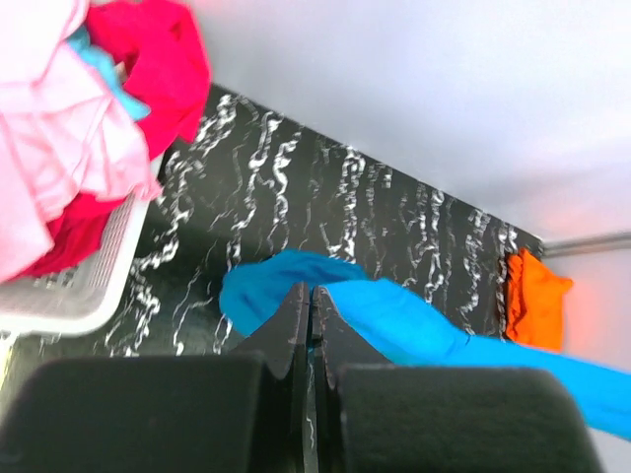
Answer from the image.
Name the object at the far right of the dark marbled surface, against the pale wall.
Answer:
A folded orange cloth.
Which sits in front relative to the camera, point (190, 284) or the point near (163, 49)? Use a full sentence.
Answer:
Between point (190, 284) and the point near (163, 49), the lens is nearest to the point near (163, 49).
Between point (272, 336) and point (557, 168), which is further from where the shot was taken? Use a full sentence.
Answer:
When point (557, 168) and point (272, 336) are compared by camera distance, the farther is point (557, 168).
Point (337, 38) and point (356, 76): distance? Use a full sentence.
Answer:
In the real scene, point (337, 38) and point (356, 76) are separated by 6.7 centimetres, point to point.
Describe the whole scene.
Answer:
A gripper with dark jaws is over a black surface with white marble-like veins, with a blue cloth at its tips. A white basket holding pink and red fabric is on the left, and a small orange cloth is on the right. Pale, plain surfaces border the dark one.
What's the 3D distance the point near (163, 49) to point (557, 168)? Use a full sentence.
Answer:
As the crow flies, the point near (163, 49) to point (557, 168) is 62.8 centimetres.
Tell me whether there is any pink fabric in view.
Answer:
Yes, there is pink fabric in view.
